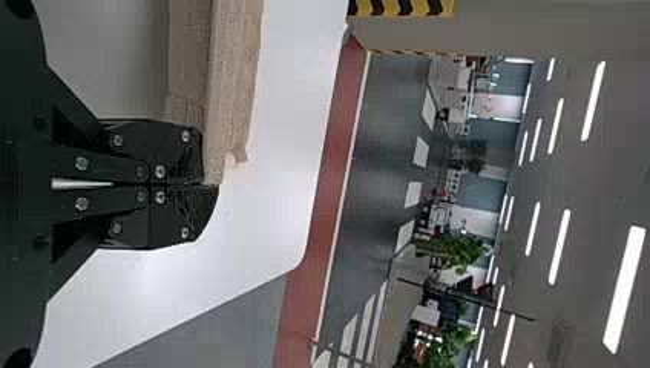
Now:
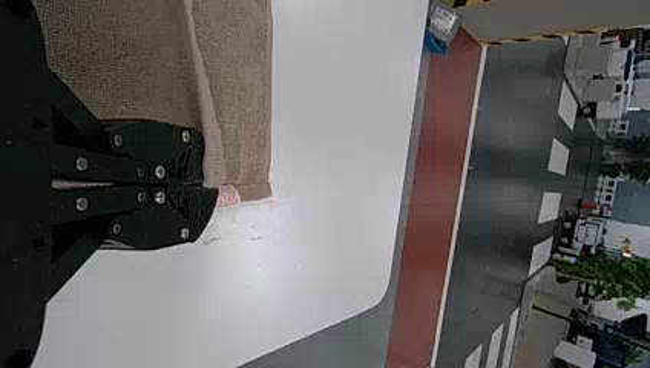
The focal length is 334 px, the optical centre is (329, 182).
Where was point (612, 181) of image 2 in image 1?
[457, 173]
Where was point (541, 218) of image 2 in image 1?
[406, 203]
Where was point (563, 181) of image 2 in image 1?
[423, 173]
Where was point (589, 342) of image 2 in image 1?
[435, 304]
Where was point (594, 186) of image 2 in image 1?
[444, 177]
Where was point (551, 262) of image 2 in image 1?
[412, 241]
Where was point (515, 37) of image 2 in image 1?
[394, 49]
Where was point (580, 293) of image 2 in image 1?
[431, 265]
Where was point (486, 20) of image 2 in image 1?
[372, 32]
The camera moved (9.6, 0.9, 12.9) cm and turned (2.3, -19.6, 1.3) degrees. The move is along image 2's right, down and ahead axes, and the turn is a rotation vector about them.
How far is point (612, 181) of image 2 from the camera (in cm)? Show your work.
Match in image 1: (457, 173)
Lens distortion: small
Corrected for the turn = (457, 173) rotated by (-2.3, 19.6, -1.3) degrees = (615, 181)
Shift in x = 615 - 612 = 3 px, too small to triangulate
Depth ~ 1076.8 cm
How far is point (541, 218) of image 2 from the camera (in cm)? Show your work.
Match in image 1: (406, 203)
Lens distortion: small
Corrected for the turn = (406, 203) rotated by (-2.3, 19.6, -1.3) degrees = (544, 218)
Shift in x = 544 - 541 = 3 px, too small to triangulate
Depth ~ 574.6 cm
